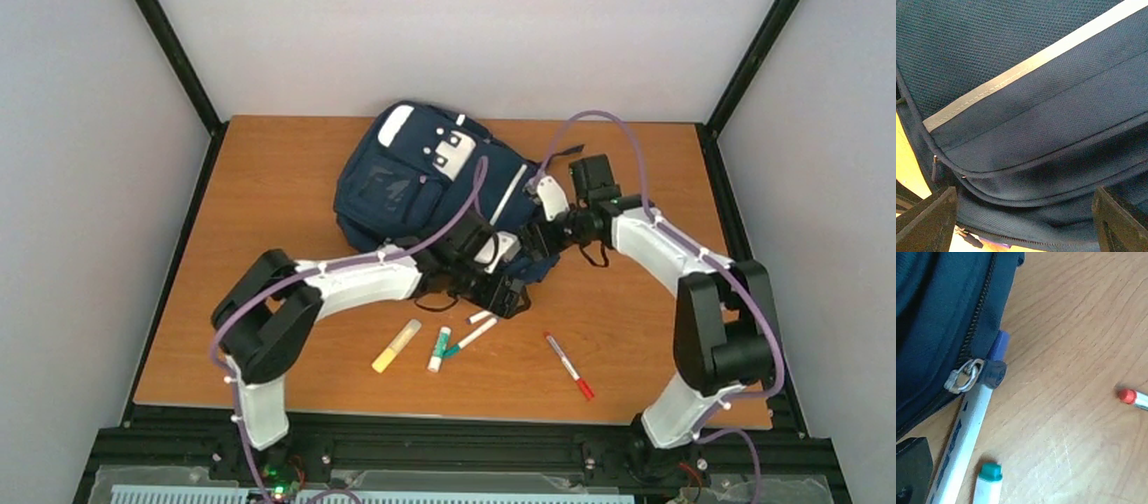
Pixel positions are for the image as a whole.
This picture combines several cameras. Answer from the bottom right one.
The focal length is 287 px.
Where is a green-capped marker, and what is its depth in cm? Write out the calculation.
Pixel: (984, 497)
Edge pixels: (974, 493), (999, 497)
Size in the image = √((999 − 974)² + (497 − 493)²) = 25 px
Actual size ≈ 1.3 cm
Depth = focal length × actual size ÷ size in the image = 287 × 1.3 ÷ 25 = 14.9 cm
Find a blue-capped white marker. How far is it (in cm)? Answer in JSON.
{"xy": [962, 431], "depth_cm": 13.8}
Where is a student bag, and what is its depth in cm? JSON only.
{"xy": [900, 285], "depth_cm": 9.2}
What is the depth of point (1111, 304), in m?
0.20
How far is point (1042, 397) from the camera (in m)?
0.17
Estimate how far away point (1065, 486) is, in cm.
17.0
